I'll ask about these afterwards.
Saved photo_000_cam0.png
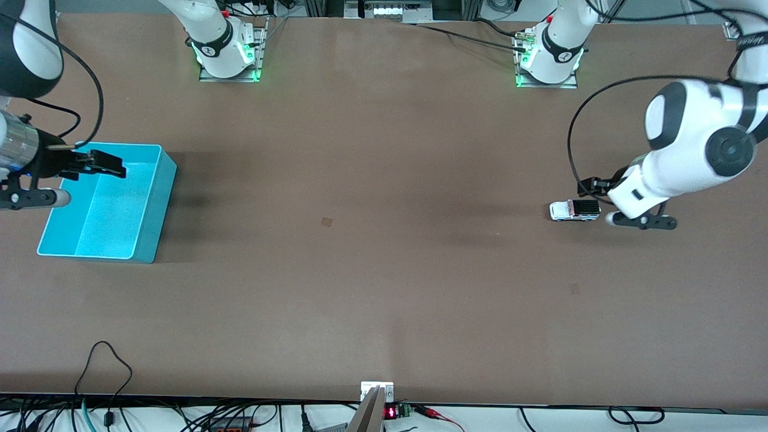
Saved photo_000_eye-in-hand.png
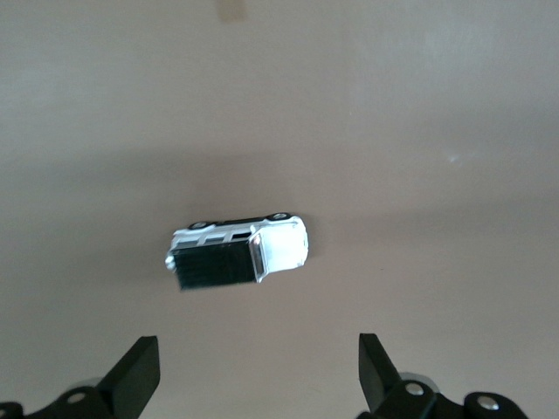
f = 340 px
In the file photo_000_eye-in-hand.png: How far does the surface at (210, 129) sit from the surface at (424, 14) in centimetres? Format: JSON {"answer_cm": 20.3}
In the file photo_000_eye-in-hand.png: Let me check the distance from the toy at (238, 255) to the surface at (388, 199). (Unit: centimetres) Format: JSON {"answer_cm": 15.5}
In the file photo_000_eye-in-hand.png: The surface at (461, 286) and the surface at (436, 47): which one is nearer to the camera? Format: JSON {"answer": "surface at (436, 47)"}
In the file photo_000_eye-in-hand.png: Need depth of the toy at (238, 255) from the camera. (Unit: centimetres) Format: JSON {"answer_cm": 28.1}
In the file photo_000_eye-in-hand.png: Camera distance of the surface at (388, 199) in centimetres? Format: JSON {"answer_cm": 32.9}
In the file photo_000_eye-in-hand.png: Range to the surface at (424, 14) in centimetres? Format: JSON {"answer_cm": 27.5}
